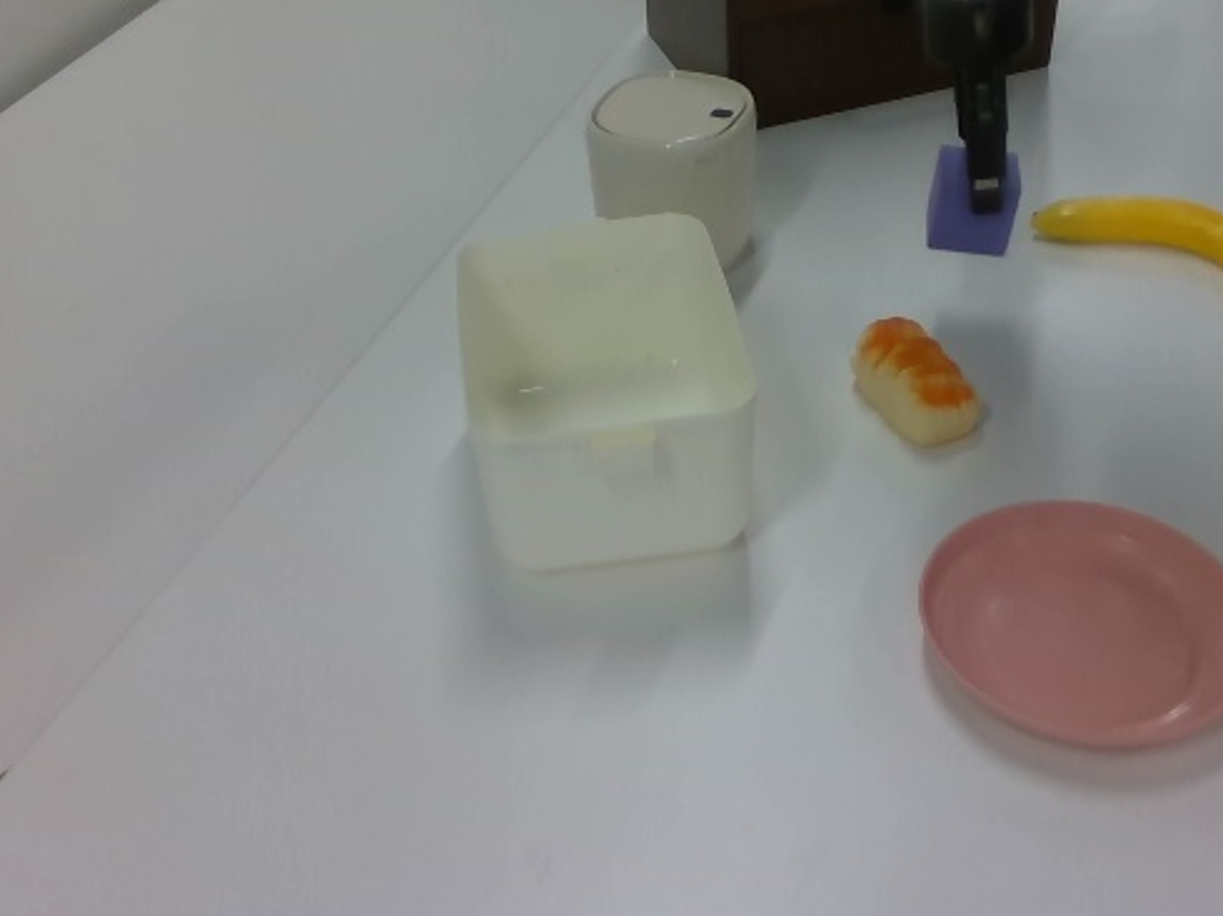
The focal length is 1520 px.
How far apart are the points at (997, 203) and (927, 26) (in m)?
0.144
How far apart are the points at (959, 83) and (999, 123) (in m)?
0.056
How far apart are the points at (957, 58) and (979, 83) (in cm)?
2.4
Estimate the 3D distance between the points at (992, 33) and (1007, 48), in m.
0.018
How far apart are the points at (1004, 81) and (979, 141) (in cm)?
5.5
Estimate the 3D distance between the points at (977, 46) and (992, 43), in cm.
1.0
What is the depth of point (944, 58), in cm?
106.2
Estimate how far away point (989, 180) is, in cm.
111.1
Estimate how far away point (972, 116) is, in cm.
104.7
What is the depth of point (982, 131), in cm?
105.1
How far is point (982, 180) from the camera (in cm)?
110.5
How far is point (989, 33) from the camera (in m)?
1.037
